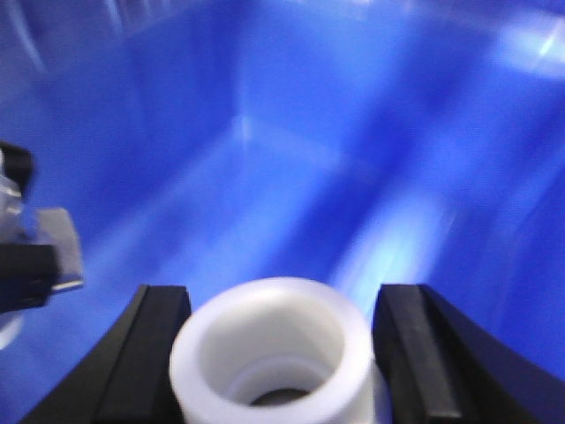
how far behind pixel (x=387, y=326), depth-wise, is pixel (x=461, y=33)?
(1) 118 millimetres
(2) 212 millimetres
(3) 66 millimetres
(2) 212 millimetres

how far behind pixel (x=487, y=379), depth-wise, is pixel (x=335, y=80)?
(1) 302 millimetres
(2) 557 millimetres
(1) 302 millimetres

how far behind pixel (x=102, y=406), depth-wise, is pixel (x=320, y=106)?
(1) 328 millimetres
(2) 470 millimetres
(1) 328 millimetres

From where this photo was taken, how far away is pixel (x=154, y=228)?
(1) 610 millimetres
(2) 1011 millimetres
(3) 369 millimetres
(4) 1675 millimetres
(3) 369 millimetres

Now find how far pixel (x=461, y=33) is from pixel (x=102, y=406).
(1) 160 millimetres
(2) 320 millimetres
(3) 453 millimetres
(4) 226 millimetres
(2) 320 millimetres

